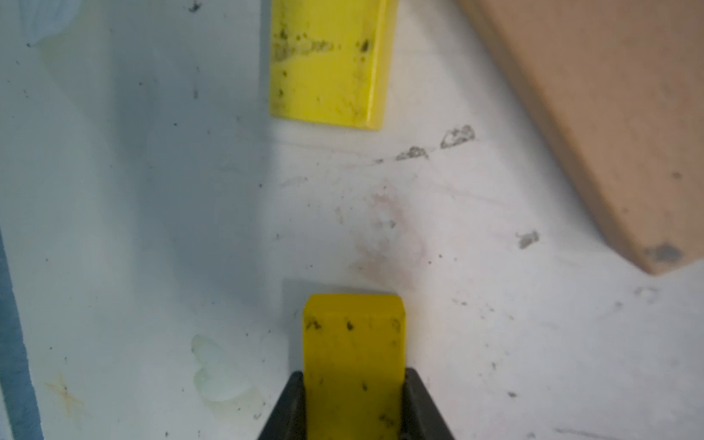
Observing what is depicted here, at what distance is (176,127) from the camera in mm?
108

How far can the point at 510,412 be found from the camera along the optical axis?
0.306ft

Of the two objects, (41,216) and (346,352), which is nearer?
(346,352)

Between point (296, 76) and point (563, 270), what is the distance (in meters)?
0.086

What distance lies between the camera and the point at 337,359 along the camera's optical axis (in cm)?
8.0

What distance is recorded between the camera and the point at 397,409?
81 mm

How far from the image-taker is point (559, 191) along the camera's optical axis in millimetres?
75

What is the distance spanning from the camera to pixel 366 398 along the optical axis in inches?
3.17

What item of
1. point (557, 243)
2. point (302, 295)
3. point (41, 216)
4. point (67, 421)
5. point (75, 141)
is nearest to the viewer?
point (557, 243)

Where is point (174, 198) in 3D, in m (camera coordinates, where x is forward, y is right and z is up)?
(0.116, -0.073, 0.008)

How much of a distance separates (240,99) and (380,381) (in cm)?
9.3

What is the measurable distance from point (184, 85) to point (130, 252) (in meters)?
0.079

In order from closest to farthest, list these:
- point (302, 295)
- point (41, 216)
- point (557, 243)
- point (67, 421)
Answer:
point (557, 243) → point (302, 295) → point (41, 216) → point (67, 421)

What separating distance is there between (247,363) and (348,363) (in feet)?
0.221

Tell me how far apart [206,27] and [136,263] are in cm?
10.2

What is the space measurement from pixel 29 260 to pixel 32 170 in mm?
54

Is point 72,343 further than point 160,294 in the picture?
Yes

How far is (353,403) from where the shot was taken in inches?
3.18

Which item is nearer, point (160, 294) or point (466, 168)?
point (466, 168)

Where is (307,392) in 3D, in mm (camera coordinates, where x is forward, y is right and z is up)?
(82, -13, -46)

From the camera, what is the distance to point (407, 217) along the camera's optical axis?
0.088m

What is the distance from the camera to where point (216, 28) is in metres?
0.094

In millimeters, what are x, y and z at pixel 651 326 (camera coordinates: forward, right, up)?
(76, 77, -26)
